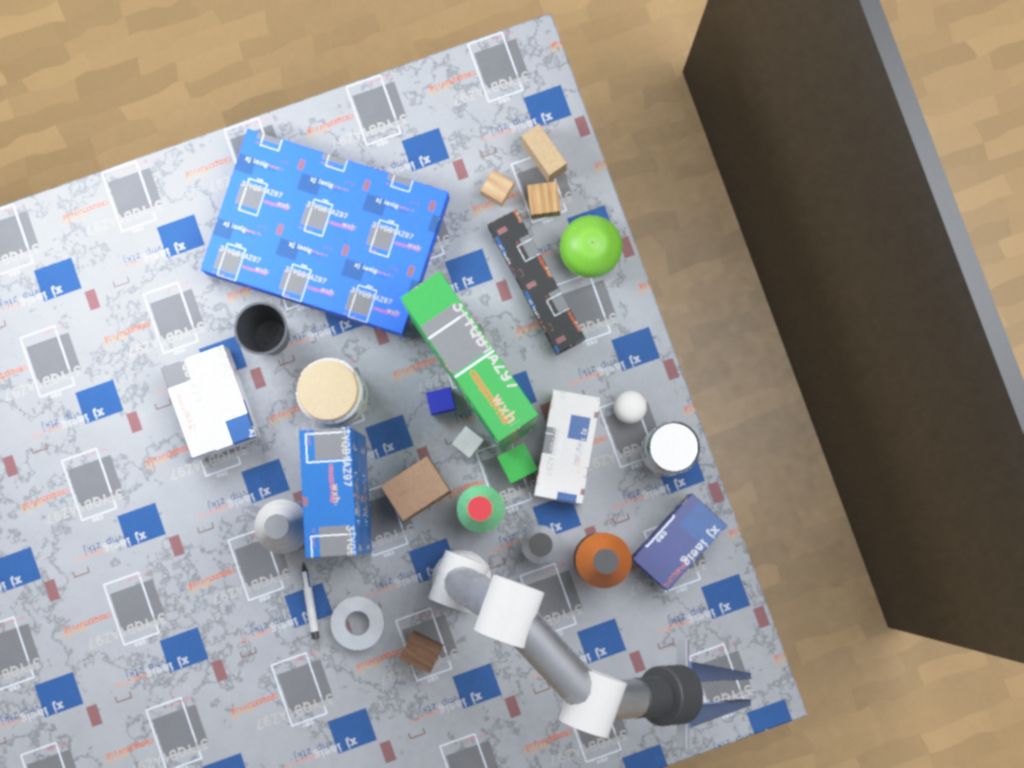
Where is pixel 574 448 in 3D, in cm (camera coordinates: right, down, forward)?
(7.9, 8.2, 241.9)

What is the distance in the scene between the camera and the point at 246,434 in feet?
8.008

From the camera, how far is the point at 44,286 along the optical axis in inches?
98.87

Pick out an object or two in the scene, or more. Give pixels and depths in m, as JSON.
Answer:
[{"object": "bottle", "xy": [281, 526], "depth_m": 2.316}]

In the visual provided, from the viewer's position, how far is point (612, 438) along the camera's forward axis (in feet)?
8.178

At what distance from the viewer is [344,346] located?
2503mm

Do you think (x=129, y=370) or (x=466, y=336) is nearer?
(x=466, y=336)

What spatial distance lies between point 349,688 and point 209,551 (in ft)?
0.838

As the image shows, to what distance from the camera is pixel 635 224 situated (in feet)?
10.642

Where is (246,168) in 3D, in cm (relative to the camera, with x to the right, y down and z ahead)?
(-34.5, -28.0, 246.9)

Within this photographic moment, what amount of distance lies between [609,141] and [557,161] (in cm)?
80.9

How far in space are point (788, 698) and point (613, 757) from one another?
239 millimetres

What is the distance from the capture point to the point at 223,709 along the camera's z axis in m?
2.468

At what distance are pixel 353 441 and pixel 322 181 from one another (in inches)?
14.85

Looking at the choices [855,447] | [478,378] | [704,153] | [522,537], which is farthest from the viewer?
[704,153]

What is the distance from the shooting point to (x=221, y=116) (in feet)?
10.699

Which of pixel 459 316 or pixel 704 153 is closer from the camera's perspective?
pixel 459 316

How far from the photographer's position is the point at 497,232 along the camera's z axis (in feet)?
8.129
